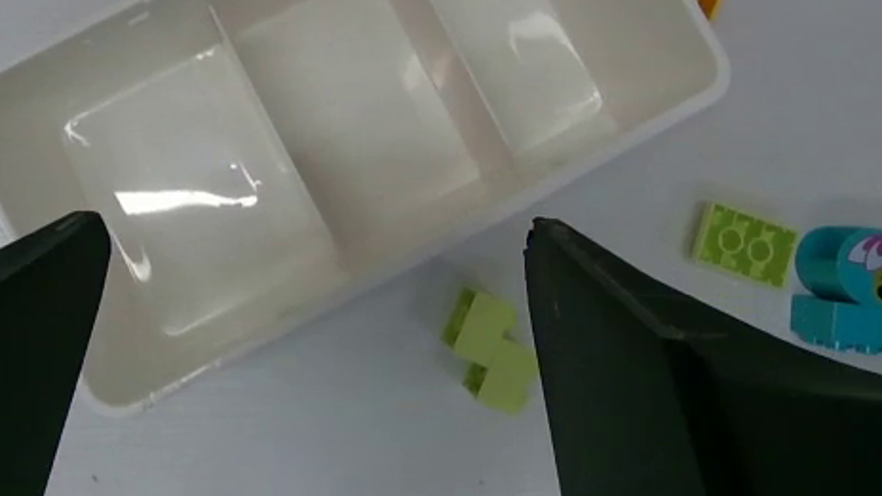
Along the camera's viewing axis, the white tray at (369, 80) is 382 mm out.
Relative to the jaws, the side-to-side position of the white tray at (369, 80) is 22 mm to the right.
